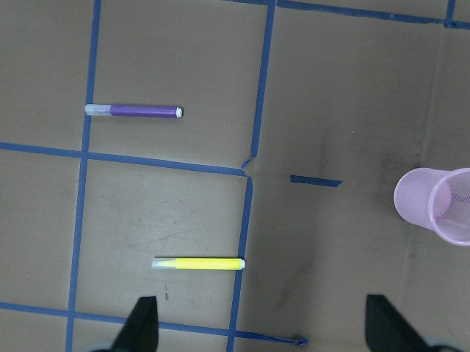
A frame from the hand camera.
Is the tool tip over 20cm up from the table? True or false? True.
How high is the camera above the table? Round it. ~48cm.
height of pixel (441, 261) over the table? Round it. ~0cm.
